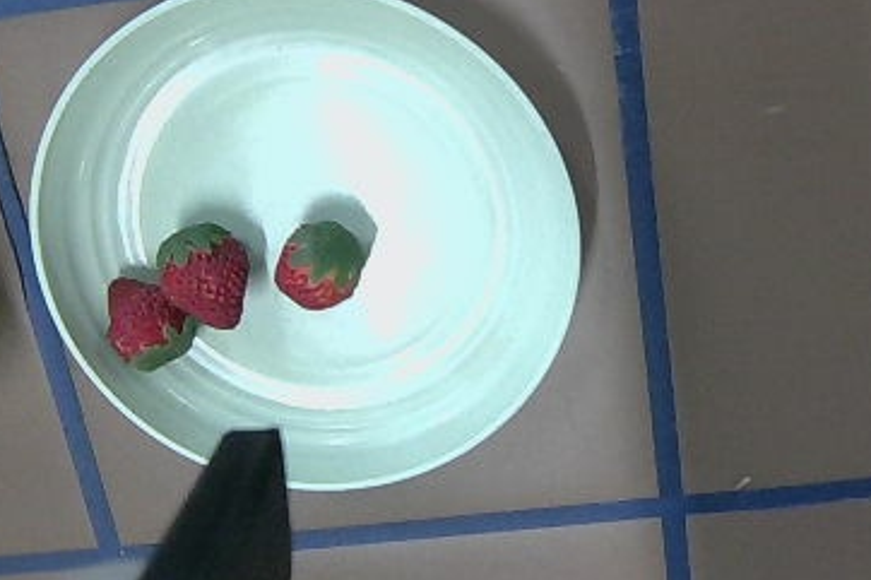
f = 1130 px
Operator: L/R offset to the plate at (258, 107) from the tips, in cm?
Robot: Left by 11.9 cm
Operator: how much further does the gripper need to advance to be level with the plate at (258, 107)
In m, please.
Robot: Around 0.252 m
